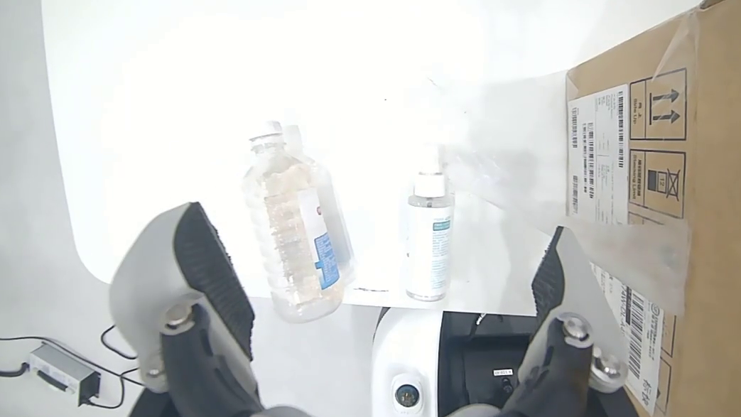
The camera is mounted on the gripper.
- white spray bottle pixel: 430,239
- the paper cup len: Paper cup not found
